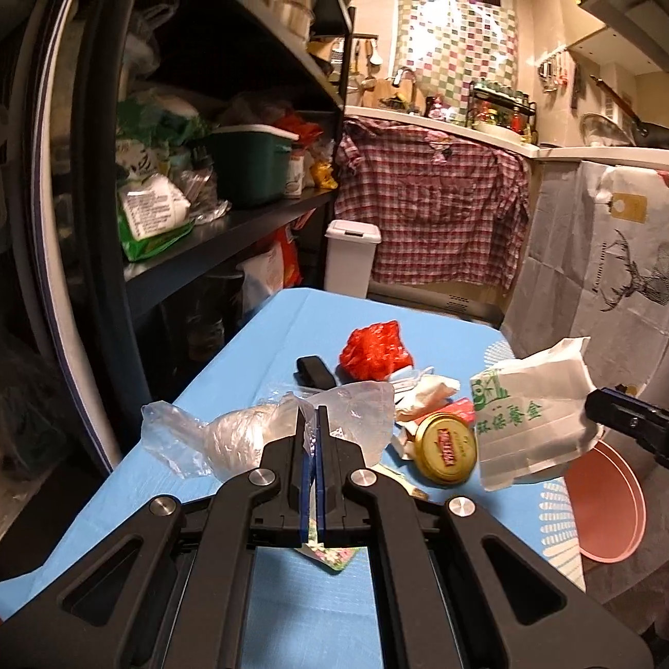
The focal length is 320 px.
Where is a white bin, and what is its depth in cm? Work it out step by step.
Location: (351, 247)
Edges: (327, 253), (372, 262)
Size in the image = sqrt((372 - 327)**2 + (262 - 253)**2) = 46 px
Physical size ~ 16.5 cm
Depth = focal length * physical size / size in the image = 320 * 16.5 / 46 = 114.8 cm
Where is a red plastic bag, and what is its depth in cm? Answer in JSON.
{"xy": [374, 351], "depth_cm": 33.6}
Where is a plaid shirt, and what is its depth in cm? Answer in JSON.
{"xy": [445, 200], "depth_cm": 110.6}
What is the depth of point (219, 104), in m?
0.791
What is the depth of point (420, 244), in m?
1.210
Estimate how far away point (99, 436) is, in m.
0.234
